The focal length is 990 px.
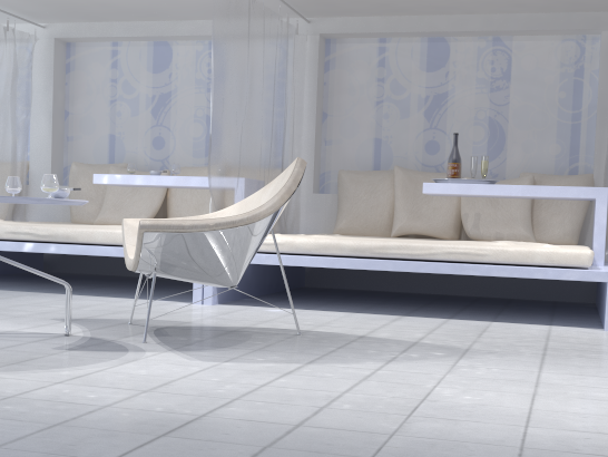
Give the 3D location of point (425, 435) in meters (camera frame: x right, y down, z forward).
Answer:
(0.28, 0.48, 2.29)

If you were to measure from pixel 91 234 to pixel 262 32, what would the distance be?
1713 mm

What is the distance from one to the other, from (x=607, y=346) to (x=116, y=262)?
4547mm

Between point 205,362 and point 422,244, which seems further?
point 422,244

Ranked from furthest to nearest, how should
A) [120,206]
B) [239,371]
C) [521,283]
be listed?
[120,206], [521,283], [239,371]

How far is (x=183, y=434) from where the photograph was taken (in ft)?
7.17

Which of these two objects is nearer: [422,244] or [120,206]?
[422,244]

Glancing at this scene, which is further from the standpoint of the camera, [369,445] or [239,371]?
[239,371]

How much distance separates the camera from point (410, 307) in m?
5.94

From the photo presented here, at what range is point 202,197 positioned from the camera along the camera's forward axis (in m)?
7.47

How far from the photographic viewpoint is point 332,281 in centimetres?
739

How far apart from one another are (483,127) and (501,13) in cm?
81

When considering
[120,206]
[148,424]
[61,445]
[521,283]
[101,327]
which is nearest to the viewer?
[61,445]

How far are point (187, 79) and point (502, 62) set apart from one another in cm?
245

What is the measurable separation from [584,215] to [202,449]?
17.3 feet

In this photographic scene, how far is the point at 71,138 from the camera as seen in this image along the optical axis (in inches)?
322

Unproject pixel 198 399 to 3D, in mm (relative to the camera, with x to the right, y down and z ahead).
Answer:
(-282, 457, 2615)

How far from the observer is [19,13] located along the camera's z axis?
768cm

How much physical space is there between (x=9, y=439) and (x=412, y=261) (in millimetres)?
3399

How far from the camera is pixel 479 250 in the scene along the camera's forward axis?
5142 millimetres

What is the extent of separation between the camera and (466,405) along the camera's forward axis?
270cm

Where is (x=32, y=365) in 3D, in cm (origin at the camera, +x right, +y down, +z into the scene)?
(-86, 43, 309)

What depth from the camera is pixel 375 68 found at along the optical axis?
752 centimetres
